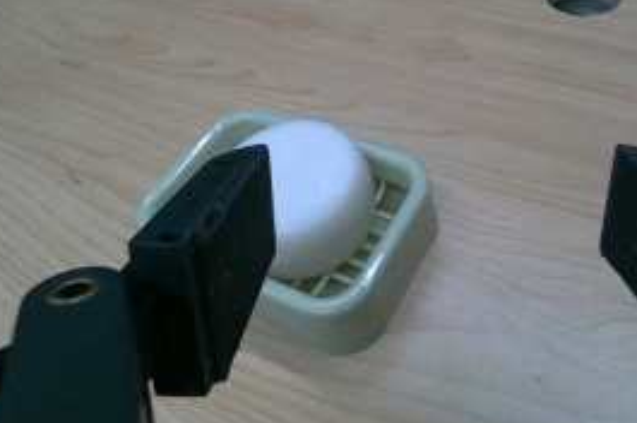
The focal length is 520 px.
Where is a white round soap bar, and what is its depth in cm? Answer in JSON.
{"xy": [323, 188], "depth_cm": 20.4}
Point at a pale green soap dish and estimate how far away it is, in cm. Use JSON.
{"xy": [335, 308], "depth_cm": 19.1}
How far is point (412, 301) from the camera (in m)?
0.22
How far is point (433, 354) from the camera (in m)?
0.21
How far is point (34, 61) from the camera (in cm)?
39.8
